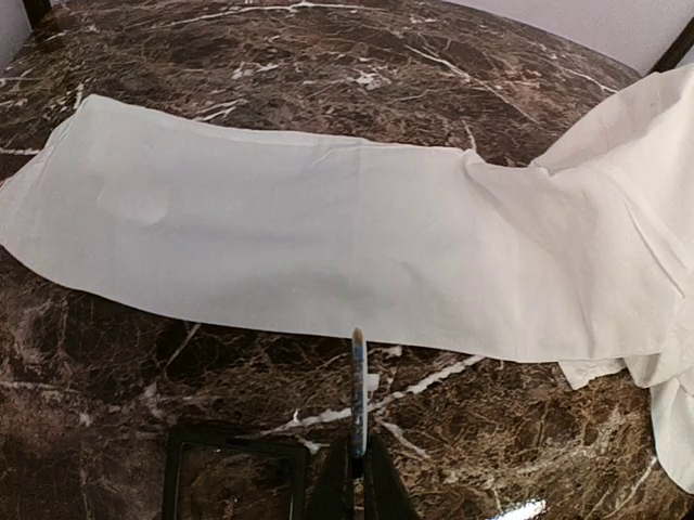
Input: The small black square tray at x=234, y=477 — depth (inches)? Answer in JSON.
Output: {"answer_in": 6.3}
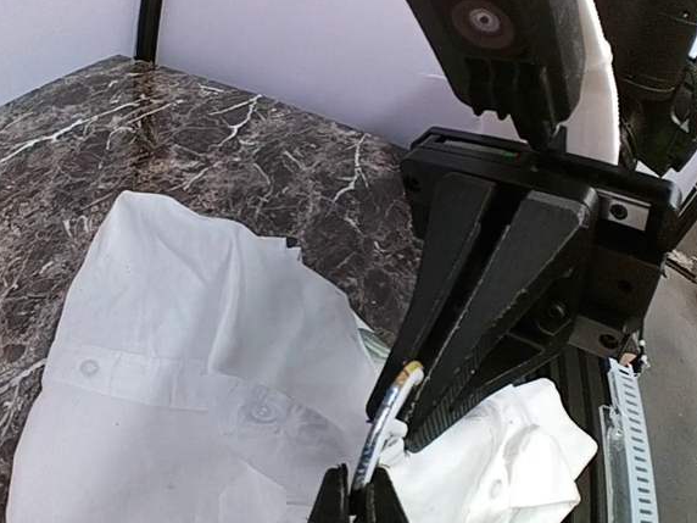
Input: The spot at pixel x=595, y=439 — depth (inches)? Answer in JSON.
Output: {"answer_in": 11.9}
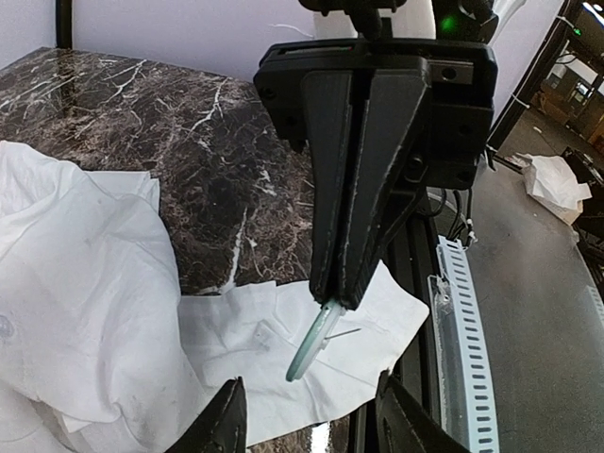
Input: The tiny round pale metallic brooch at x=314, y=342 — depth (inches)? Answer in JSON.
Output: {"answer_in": 3.7}
